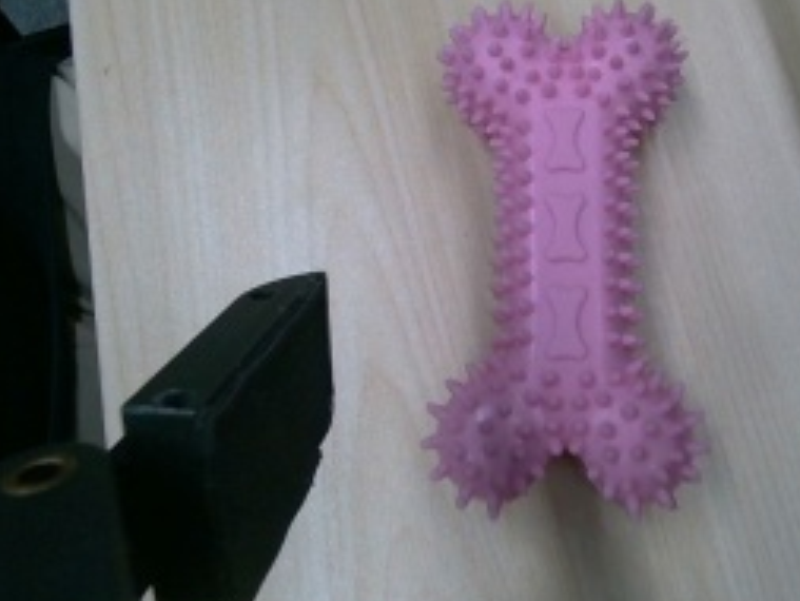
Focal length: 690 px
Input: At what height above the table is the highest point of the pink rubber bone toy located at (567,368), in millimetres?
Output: 30
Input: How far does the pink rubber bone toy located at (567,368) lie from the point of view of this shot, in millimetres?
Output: 142
